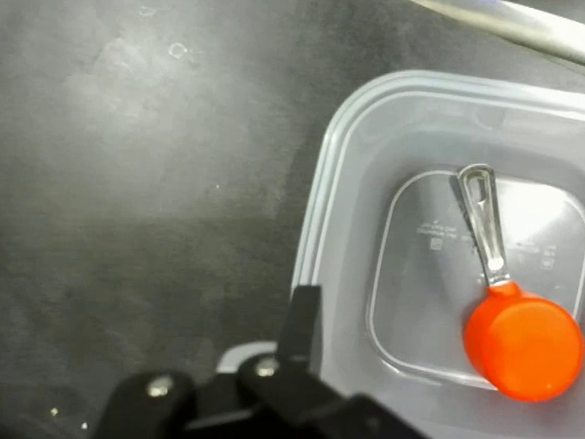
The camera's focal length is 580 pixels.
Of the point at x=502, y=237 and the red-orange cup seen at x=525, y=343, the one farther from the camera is the point at x=502, y=237.
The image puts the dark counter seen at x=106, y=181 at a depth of 343 mm.
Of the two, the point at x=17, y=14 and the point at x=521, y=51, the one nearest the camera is the point at x=521, y=51.
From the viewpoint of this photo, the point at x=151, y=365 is 341 mm away.
